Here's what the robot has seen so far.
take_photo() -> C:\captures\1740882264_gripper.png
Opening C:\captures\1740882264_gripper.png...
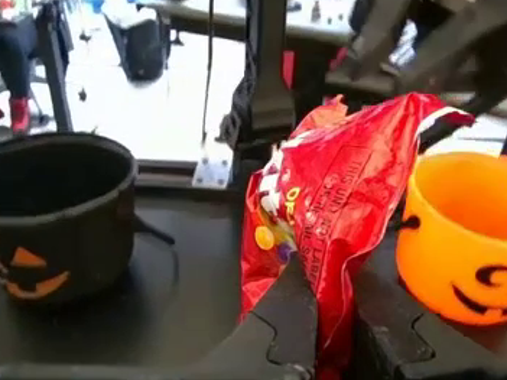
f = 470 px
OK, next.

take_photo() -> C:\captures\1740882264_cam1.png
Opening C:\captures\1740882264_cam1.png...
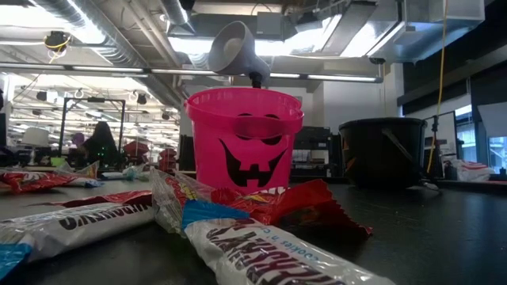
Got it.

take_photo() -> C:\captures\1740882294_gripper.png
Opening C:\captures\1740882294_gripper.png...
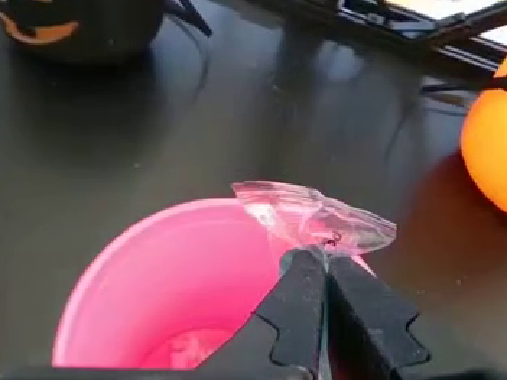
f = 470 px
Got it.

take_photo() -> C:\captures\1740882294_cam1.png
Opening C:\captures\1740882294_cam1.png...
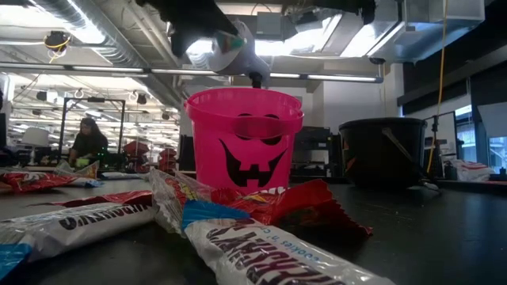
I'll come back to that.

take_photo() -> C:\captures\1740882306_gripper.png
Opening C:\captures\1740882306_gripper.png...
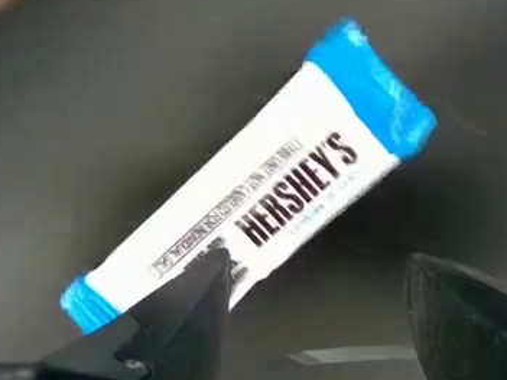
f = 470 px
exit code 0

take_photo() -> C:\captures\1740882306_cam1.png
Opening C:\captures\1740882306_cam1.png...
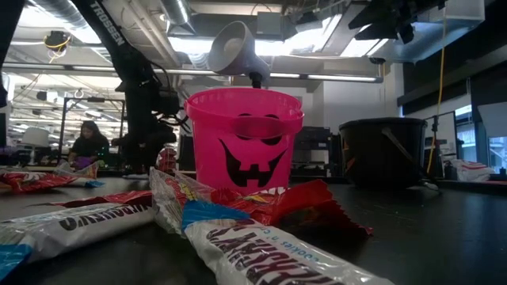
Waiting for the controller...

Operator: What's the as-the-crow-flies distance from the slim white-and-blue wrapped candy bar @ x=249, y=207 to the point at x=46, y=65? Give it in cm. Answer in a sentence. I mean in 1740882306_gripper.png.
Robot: The distance separating the slim white-and-blue wrapped candy bar @ x=249, y=207 and the point at x=46, y=65 is roughly 5.6 cm.
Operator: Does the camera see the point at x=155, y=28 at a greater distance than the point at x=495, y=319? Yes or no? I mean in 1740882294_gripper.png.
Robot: yes
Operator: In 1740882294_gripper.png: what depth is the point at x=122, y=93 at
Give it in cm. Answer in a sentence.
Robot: The point at x=122, y=93 appears at a camera distance of 41.7 cm.
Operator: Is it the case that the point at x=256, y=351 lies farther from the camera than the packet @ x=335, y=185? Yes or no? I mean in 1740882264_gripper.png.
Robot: no
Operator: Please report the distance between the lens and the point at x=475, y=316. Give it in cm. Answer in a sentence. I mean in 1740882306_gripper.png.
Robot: From the lens, the point at x=475, y=316 is about 7.3 cm away.
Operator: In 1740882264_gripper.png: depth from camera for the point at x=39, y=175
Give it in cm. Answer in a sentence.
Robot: The camera is separated from the point at x=39, y=175 by 54.3 cm.
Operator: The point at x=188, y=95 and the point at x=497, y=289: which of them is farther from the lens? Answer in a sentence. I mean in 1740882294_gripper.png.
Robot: Comparing the point at x=497, y=289 and the point at x=188, y=95, the more distant object is the point at x=188, y=95.
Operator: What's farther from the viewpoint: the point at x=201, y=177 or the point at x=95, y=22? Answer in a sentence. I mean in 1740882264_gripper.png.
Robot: Seen from the camera, of the point at x=201, y=177 and the point at x=95, y=22 the further one is the point at x=95, y=22.
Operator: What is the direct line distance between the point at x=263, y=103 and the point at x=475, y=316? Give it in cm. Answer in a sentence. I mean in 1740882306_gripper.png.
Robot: Measured in 3D, the distance from the point at x=263, y=103 to the point at x=475, y=316 is 6.3 cm.
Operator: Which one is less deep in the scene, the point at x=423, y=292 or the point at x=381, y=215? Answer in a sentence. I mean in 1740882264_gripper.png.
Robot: Looking at the point at x=423, y=292 and the point at x=381, y=215, what sits nearer the lens is the point at x=381, y=215.
